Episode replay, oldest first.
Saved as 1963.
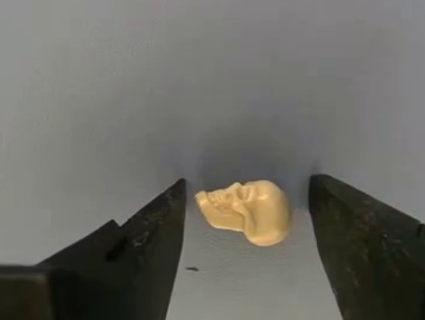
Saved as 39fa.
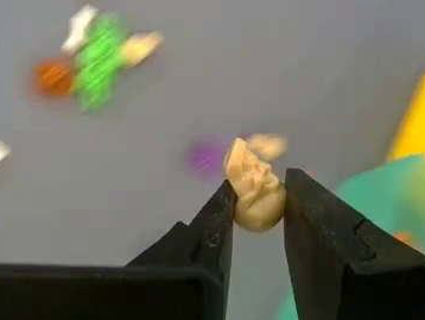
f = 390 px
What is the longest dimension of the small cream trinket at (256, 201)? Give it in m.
0.02 m

